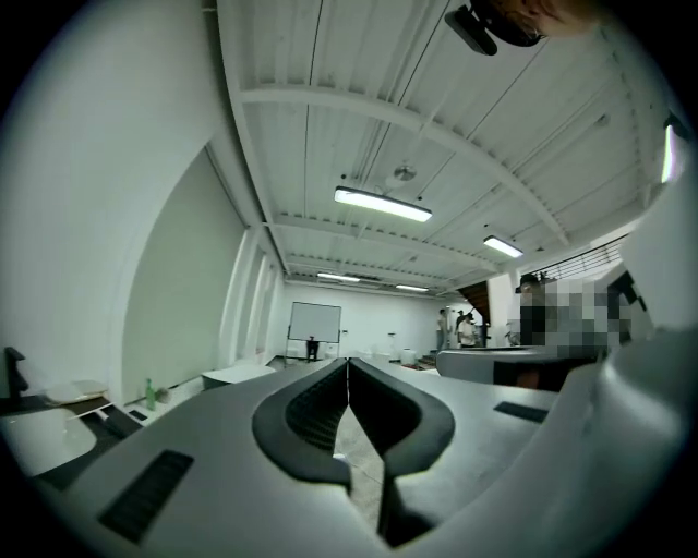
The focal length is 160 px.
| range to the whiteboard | 3.82 metres. |
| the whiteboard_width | 0.80 metres. |
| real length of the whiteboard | 1.19 metres. |
